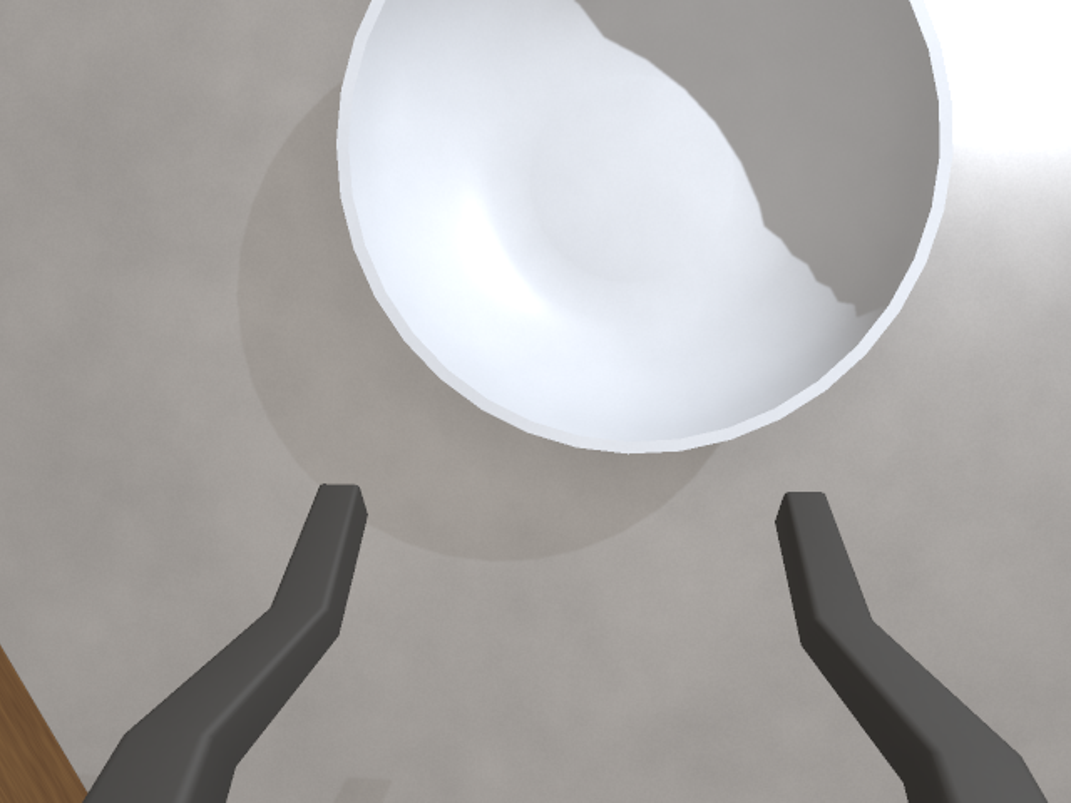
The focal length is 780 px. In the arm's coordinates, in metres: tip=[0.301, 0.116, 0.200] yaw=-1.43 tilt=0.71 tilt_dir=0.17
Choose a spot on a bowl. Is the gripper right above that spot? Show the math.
Bowl: at (643, 201)
Where the gripper would land if lowered straight down: (578, 432)
Gap right in the image ~ 0.018 m
Gap up in the image ~ 0.067 m
Image right, in the arm's axes = (cos(yaw), sin(yaw)) = (cos(-1.43), sin(-1.43)) = (0.140, -0.990)
Image up, in the arm's axes = (-sin(yaw), cos(yaw)) = (0.990, 0.140)
Move = gap right * image right + gap up * image up = 0.018 * (0.140, -0.990) + 0.067 * (0.990, 0.140) = (0.069, -0.008) m
Goal = tip + move = (0.301, 0.116) + (0.069, -0.008) = (0.370, 0.108) m
Distance to move = sqrt(0.069**2 + (-0.008)**2) = 0.069 m
Lined up (within 0.02 m)? 0.069 >= 0.02, so no
